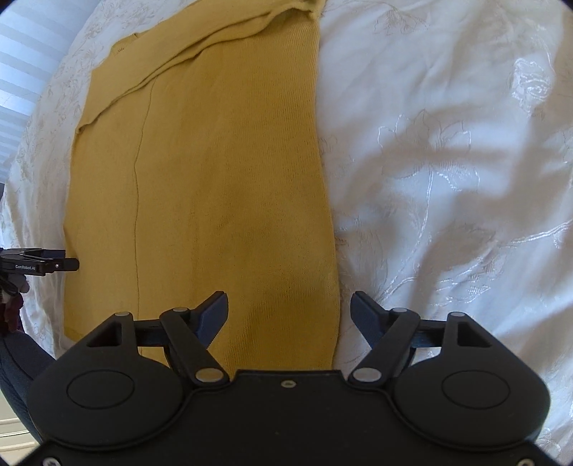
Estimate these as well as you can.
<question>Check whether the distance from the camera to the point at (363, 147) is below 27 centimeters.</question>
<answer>yes</answer>
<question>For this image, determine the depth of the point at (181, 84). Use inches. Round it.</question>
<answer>Its depth is about 9 inches.</answer>
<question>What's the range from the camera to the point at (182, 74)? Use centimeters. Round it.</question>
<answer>24 centimeters.</answer>
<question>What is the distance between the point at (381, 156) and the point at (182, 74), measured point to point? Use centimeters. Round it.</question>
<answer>About 23 centimeters, straight-line.</answer>
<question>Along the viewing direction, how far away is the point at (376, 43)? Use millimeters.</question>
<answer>169 millimeters, roughly.</answer>
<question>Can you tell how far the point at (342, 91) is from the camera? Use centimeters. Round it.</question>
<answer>Somewhere near 18 centimeters.</answer>
